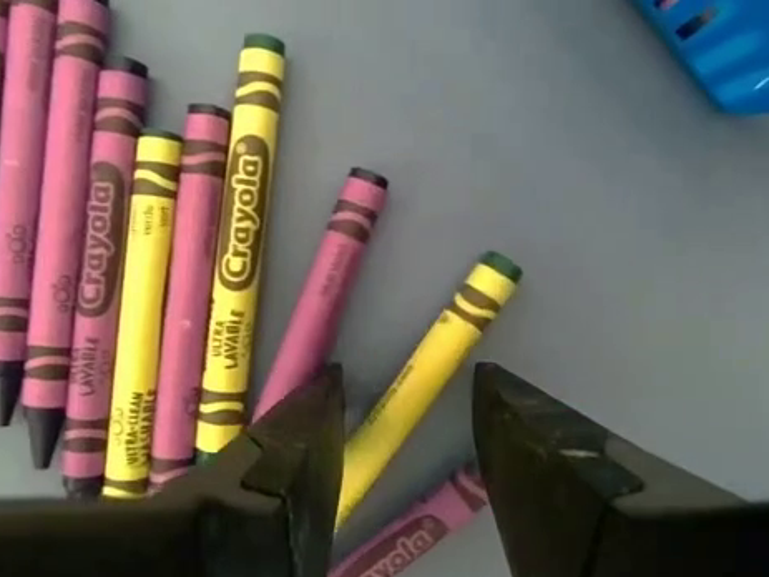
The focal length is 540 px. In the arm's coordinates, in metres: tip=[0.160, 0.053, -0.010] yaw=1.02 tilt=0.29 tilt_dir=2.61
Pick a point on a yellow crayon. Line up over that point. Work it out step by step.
Yellow crayon: pixel (417, 374)
Where the gripper would land: (415, 387)
Offset right in the image ~ 0.000 m
Offset up in the image ~ 0.004 m
Image right, in the arm's axes = (cos(yaw), sin(yaw)) = (cos(1.02), sin(1.02)) = (0.523, 0.852)
Image up, in the arm's axes = (-sin(yaw), cos(yaw)) = (-0.852, 0.523)
Move = offset right * image right + offset up * image up = 0.000 * (0.523, 0.852) + 0.004 * (-0.852, 0.523) = (-0.003, 0.002) m
Target = tip + move = (0.160, 0.053) + (-0.003, 0.002) = (0.157, 0.055) m
Length of the move = sqrt((-0.003)**2 + 0.002**2) = 0.004 m
Already lined up (within 0.02 m)? 0.004 < 0.02, so yes
